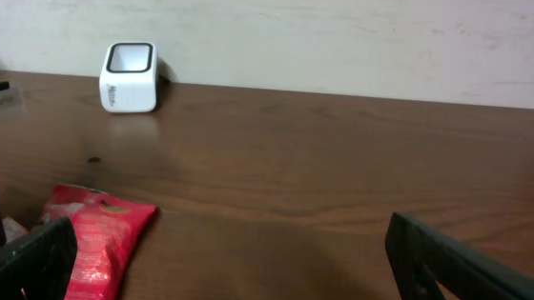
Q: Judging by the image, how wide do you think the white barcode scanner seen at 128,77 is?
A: 3.4 inches
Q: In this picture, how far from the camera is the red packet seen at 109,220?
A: 10.5 inches
